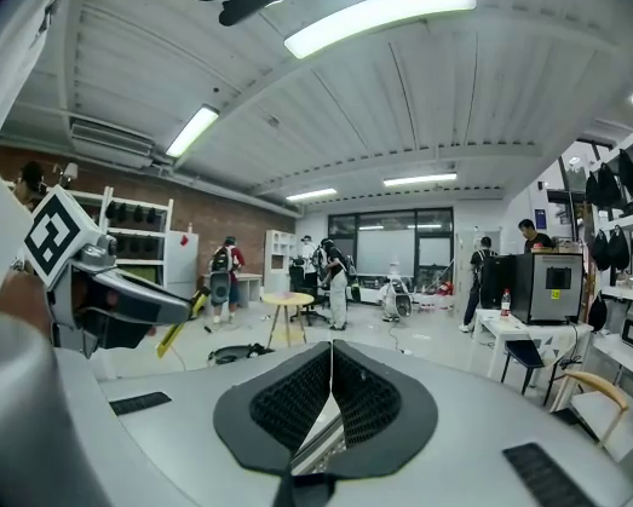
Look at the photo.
Relative to the camera, point 329,220 sits at a depth of 5.41 m.
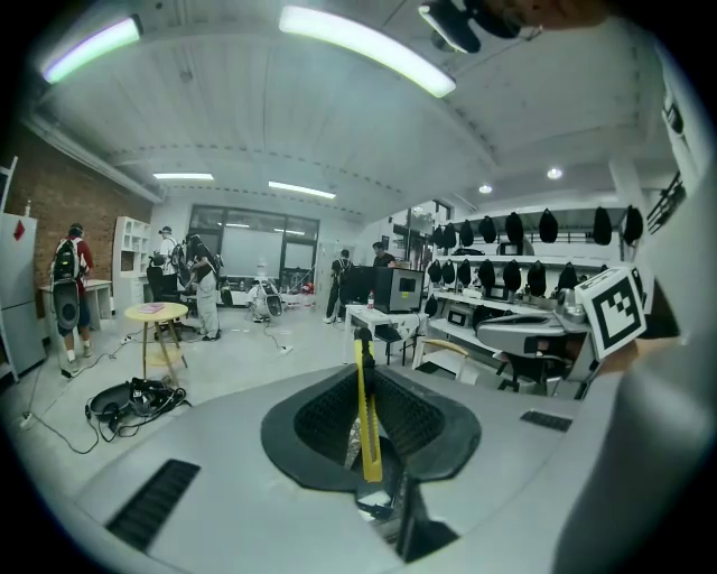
Relative to the camera, point 332,150 sits at a depth of 2.07 m.
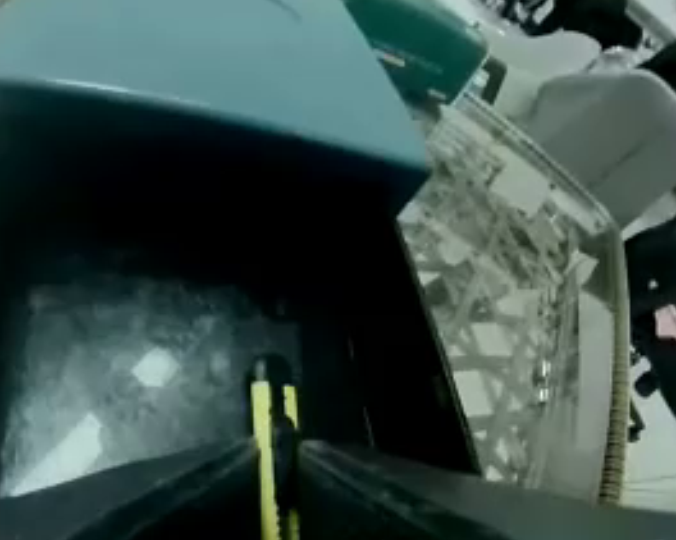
Relative to the camera, point 556,300 sits at a depth of 0.29 m.
